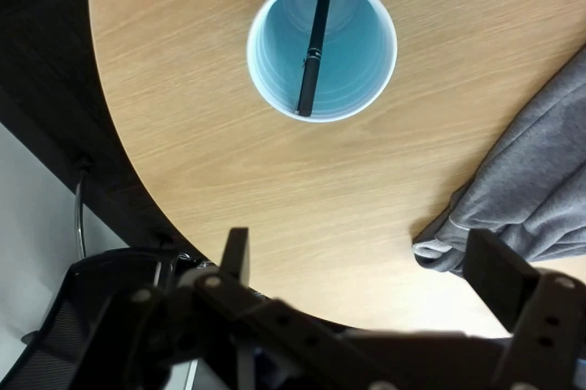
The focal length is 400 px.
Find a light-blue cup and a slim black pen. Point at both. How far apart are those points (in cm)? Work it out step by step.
Light-blue cup: pixel (358, 59), depth ≈ 30.2 cm
Slim black pen: pixel (312, 63), depth ≈ 28.9 cm
Difference across the image ≈ 3.7 cm
Depth difference = 30.2 - 28.9 = 1.3 cm
Total distance = √(difference across the image² + depth difference²) = √(3.7² + 1.3²) = 3.9 cm
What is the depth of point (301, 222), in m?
0.545
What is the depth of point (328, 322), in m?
0.739
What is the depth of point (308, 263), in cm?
61.1
